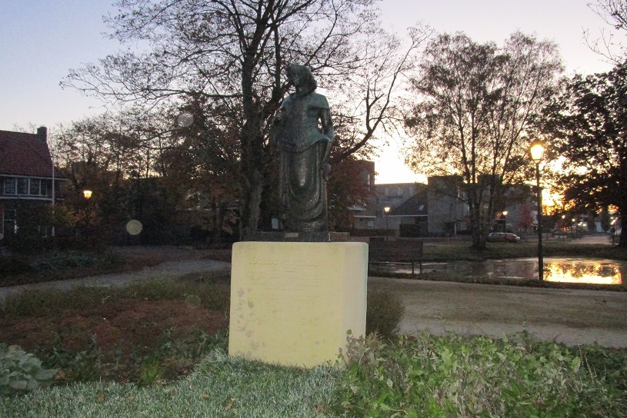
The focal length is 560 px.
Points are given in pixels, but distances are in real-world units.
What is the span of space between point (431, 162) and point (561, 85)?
26.7 ft

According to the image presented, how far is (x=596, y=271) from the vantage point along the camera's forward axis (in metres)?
21.6

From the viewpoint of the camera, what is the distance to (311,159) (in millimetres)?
6080

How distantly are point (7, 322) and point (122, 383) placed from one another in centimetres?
329

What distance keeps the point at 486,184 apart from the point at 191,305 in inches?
1070

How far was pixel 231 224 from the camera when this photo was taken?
128 feet

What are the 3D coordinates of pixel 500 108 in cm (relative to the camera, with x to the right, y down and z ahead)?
(1007, -540, 3017)

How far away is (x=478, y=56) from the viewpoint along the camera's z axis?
96.5 feet

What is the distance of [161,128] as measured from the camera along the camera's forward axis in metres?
14.0

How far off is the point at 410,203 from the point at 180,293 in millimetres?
69790

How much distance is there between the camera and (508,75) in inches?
1172

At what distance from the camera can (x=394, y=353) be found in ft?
15.0

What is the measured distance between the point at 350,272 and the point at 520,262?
964 inches

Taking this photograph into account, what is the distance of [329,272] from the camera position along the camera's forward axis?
17.4ft

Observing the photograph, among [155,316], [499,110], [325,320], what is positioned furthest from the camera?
[499,110]

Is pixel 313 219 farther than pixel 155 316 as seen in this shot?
No

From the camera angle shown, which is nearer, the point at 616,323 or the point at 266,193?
the point at 616,323

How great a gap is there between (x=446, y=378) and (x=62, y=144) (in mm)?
45989

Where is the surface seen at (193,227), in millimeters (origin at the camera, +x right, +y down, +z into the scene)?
(-9598, 1513, 44499)

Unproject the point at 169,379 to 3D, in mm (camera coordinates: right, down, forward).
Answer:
(-1342, 1590, 5151)

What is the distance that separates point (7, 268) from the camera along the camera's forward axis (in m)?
16.7

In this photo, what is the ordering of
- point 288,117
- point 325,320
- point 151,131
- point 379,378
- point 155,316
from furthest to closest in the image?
point 151,131, point 155,316, point 288,117, point 325,320, point 379,378

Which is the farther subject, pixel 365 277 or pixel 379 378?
pixel 365 277
